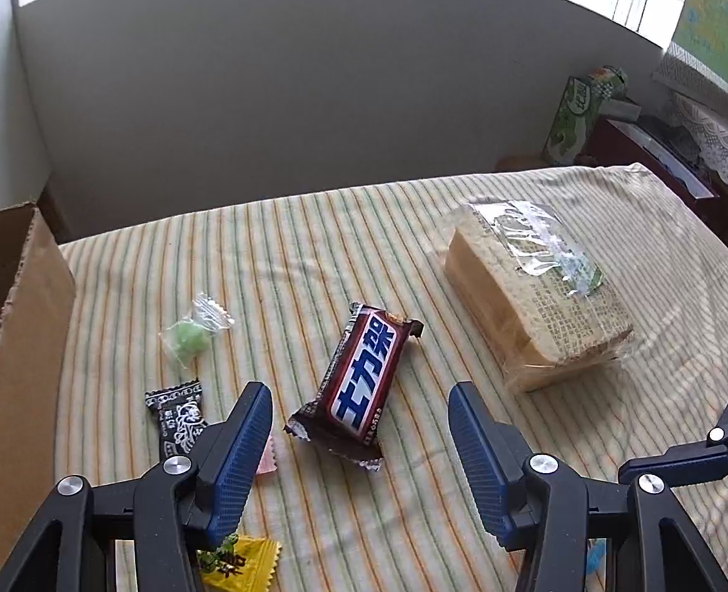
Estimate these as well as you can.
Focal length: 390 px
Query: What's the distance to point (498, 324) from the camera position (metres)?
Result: 0.188
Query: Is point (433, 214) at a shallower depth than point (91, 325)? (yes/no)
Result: No.
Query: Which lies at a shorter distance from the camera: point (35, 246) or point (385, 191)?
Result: point (35, 246)
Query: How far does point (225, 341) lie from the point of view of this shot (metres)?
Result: 0.184
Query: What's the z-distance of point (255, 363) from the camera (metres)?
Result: 0.179
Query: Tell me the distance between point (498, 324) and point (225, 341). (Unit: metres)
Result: 0.139
